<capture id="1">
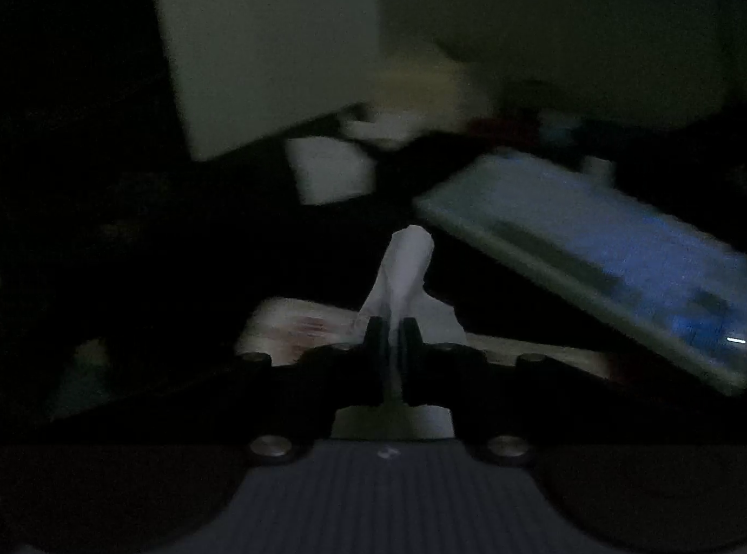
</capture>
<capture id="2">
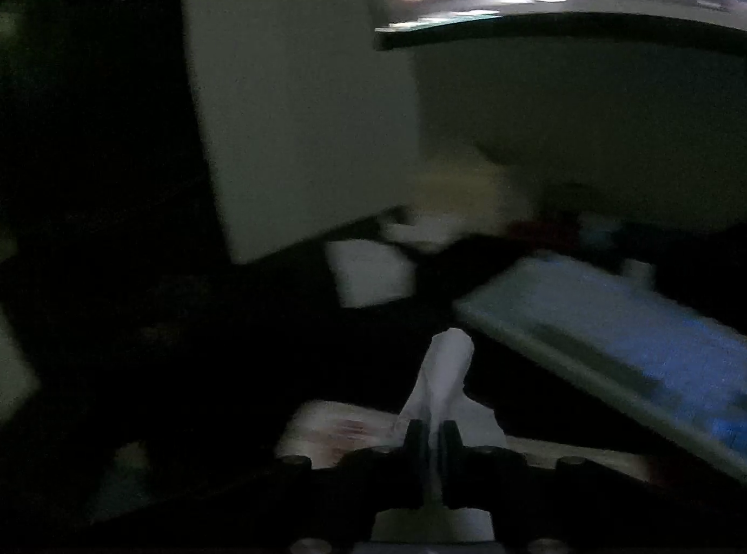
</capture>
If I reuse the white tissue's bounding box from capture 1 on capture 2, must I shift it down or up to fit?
down
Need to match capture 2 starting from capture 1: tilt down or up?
up
